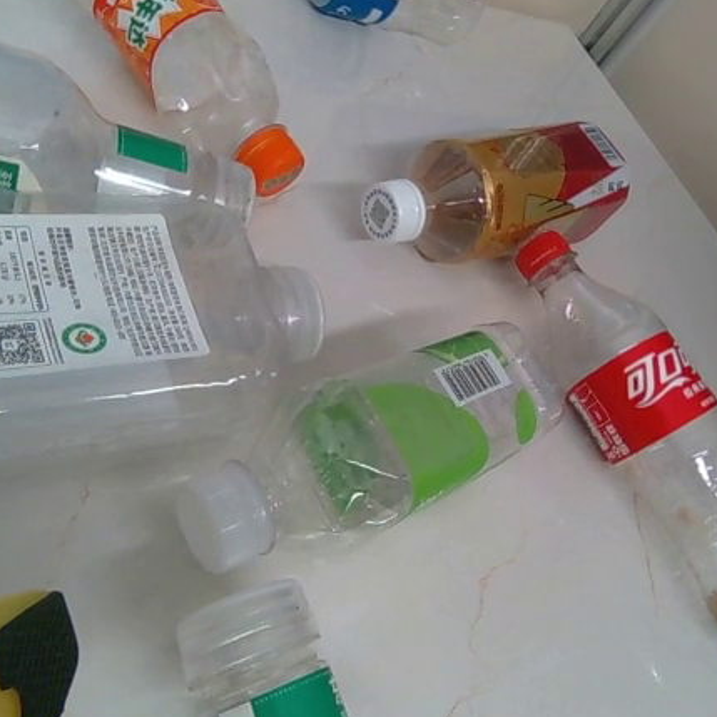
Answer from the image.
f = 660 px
Question: Should a centred tool travel away from or towards the left side of the frame to grab the large barcode-labelled bottle at (54, 313)?
Answer: towards

Question: Packing a shelf left to right in the order shown in the photo, does the orange-capped bottle at (194, 64) go in after or before the large barcode-labelled bottle at (54, 313)?
Answer: after

Question: If the robot finishes with the green-labelled bottle at (386, 438) and moves on to the red-labelled cola bottle at (654, 432), is its sideways motion in the image to the right or left?
Answer: right

Question: If I tell someone to run a cable straight from the camera to one object, which needs more cable, the amber bottle at (503, 186) or the large barcode-labelled bottle at (54, 313)?
Answer: the amber bottle

Question: From the camera's view, is it untrue that the green-labelled bottle at (386, 438) is not to the left of the orange-capped bottle at (194, 64)?
Answer: no

Question: If I tell someone to run a cable straight from the camera to one object, which needs more cable, the red-labelled cola bottle at (654, 432) or the green-banded bottle at (261, 682)?
Answer: the red-labelled cola bottle

